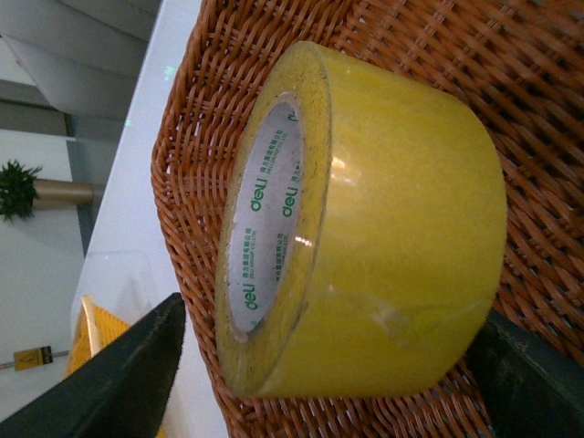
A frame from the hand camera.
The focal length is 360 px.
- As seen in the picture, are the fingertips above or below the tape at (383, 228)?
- Below
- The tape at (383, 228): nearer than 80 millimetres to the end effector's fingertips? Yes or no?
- Yes
